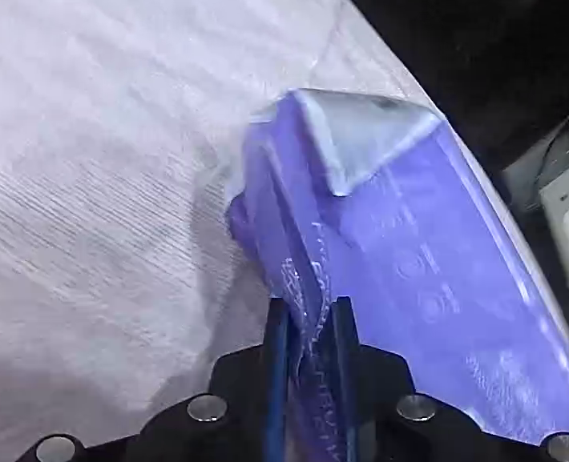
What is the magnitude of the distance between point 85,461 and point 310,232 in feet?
0.260

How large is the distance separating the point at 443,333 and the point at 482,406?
24mm

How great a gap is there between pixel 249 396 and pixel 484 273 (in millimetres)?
87

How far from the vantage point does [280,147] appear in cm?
14.0

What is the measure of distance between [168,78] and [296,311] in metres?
0.120

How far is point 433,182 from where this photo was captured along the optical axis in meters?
0.155

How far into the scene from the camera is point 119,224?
15.2 cm

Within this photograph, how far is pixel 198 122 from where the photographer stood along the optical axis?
190mm

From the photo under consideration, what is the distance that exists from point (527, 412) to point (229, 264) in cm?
10.6

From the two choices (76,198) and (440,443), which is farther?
(76,198)

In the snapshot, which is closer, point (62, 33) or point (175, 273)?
point (175, 273)

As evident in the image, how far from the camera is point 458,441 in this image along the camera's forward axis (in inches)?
2.81

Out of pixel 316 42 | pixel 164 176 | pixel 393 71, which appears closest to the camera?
pixel 164 176

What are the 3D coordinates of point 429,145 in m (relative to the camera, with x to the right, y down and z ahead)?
(0.050, -0.029, 0.162)

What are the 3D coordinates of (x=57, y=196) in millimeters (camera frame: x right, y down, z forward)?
(-72, -10, 145)

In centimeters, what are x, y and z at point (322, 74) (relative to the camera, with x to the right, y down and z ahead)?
(2.0, -8.2, 25.0)

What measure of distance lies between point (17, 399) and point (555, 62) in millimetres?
1266

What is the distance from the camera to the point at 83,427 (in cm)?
11.7

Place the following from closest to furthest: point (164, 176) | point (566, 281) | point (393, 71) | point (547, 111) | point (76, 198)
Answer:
point (76, 198)
point (164, 176)
point (393, 71)
point (566, 281)
point (547, 111)

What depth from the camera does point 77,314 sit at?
0.432ft

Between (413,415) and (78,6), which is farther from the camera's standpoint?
(78,6)

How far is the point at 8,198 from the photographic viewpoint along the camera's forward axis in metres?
0.136

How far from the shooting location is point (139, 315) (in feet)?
0.466
